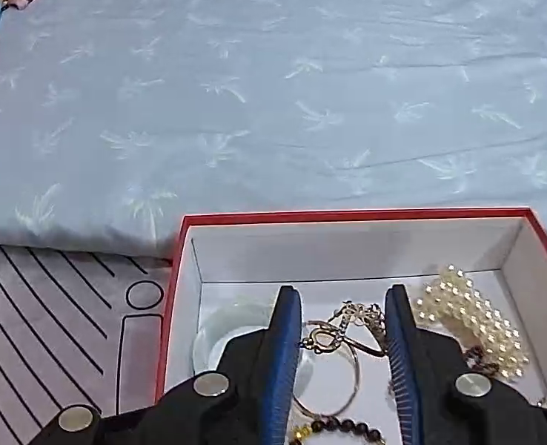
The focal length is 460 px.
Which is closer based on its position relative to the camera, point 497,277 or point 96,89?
point 497,277

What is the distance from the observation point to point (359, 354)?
27.4 cm

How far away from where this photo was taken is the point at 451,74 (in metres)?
0.45

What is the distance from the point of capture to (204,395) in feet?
0.26

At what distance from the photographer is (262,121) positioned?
38.4cm

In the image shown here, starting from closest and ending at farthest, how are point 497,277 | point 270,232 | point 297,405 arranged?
point 297,405, point 270,232, point 497,277

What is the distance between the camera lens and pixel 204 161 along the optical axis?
0.35m

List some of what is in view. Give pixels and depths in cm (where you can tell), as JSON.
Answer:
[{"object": "light blue quilt", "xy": [340, 83], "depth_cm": 42.9}, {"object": "pearl string", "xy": [477, 317]}, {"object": "thin gold chain", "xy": [340, 335]}, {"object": "gold bangle", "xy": [329, 387]}]

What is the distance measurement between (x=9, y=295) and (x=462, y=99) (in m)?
0.44

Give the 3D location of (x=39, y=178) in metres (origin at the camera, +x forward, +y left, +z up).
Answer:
(0.330, 0.188, 0.031)

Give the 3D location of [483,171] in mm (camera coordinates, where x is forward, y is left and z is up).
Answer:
(340, -169, 40)

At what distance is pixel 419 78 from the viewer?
441mm

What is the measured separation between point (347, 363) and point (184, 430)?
0.701 feet

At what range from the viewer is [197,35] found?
499mm

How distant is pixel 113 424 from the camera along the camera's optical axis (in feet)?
0.25

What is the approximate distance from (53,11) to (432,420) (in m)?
0.70

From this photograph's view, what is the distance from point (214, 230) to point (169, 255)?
50mm

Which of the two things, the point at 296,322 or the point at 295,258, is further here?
the point at 295,258
